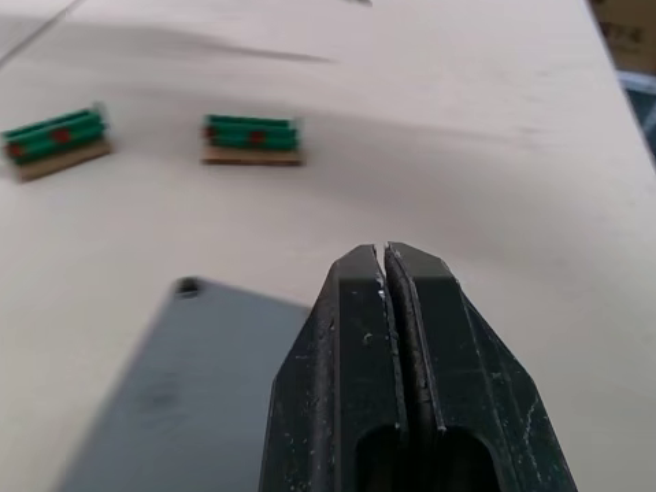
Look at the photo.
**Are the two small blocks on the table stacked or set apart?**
Set apart, side by side

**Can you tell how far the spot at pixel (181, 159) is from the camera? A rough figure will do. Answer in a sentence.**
The estimated depth of the spot at pixel (181, 159) from the camera is 272 mm.

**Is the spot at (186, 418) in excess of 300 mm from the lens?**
No.

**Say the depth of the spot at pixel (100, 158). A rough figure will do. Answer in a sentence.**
Relative to the camera, the spot at pixel (100, 158) sits at a depth of 266 mm.

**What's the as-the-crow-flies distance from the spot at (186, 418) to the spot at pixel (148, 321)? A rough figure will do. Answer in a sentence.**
As the crow flies, the spot at (186, 418) to the spot at pixel (148, 321) is 88 mm.

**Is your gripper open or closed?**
Your gripper is closed, or very nearly so.

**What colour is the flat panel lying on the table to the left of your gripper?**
The flat panel is grey.

